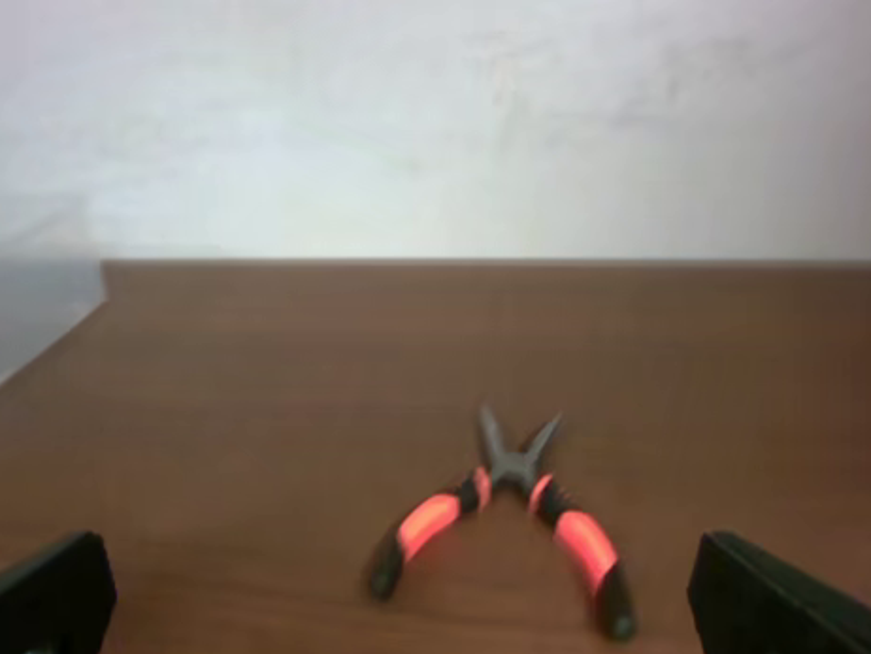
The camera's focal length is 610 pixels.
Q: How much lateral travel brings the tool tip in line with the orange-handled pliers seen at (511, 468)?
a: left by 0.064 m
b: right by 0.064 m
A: b
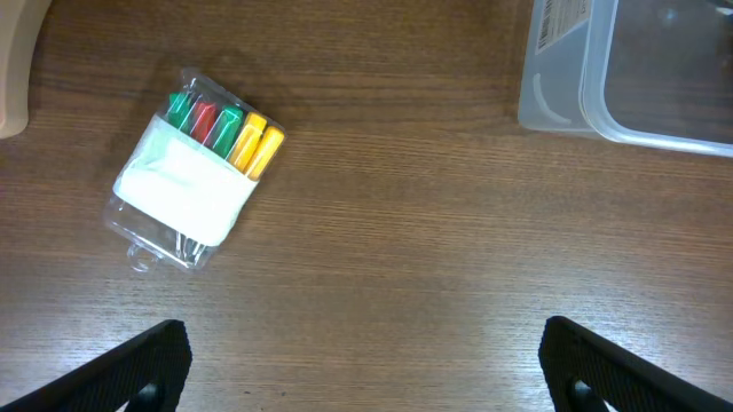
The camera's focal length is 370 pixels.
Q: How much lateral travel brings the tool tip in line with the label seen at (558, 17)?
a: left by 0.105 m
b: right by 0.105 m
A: b
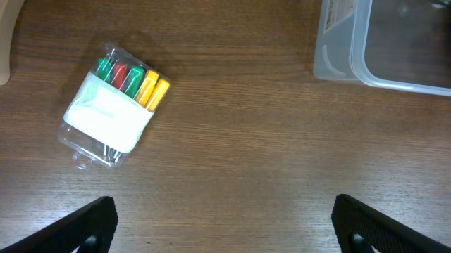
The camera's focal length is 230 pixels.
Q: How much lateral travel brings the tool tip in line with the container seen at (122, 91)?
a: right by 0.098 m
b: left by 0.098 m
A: b
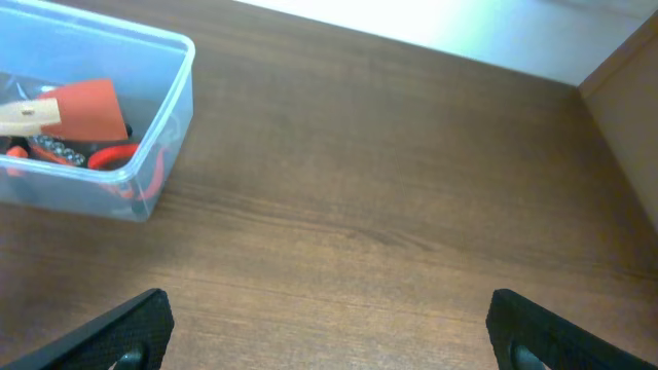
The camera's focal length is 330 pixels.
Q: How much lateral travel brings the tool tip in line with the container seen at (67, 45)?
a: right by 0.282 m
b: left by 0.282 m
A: b
